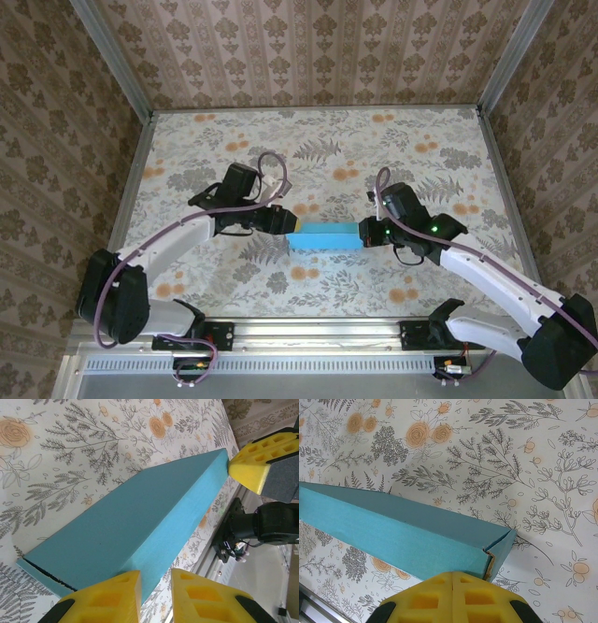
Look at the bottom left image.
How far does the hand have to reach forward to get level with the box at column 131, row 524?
4.3 cm

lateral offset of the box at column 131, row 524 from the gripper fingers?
1.6 cm to the left

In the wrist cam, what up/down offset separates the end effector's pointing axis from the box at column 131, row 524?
0.7 cm up

